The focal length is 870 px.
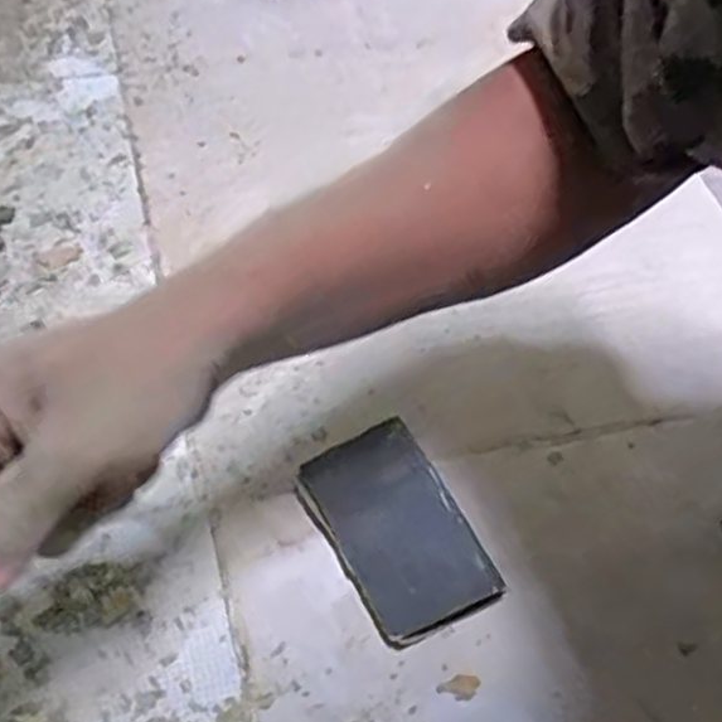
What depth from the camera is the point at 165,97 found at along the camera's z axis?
70.1 cm

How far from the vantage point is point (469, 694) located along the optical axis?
1.328ft

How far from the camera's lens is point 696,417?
1.724ft

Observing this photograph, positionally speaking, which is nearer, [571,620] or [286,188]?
[571,620]

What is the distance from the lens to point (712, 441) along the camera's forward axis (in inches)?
19.98

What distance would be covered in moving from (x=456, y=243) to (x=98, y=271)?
298 mm

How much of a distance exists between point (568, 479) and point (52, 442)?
31.6 centimetres

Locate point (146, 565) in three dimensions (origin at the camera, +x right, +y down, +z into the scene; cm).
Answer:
(-11.2, 10.8, 44.0)

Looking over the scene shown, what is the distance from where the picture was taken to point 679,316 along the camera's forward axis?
0.582m

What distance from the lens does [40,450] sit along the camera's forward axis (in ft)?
0.875

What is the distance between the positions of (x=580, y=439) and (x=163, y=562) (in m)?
0.250

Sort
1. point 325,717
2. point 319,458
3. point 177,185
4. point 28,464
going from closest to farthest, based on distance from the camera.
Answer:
1. point 28,464
2. point 325,717
3. point 319,458
4. point 177,185

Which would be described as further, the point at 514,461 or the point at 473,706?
the point at 514,461

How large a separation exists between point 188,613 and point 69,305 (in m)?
0.226

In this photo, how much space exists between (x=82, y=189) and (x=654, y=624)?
46.6 centimetres

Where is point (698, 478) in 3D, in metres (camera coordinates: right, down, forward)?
(0.191, 0.068, 0.493)

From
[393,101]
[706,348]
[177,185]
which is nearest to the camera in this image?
[706,348]

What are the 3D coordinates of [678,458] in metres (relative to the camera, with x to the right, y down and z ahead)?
(0.182, 0.058, 0.502)

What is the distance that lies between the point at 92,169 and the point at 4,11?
216 millimetres

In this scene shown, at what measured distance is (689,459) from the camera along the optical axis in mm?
501

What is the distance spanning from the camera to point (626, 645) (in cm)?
43.2

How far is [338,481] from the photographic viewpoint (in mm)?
467

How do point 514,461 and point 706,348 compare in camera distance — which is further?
point 706,348
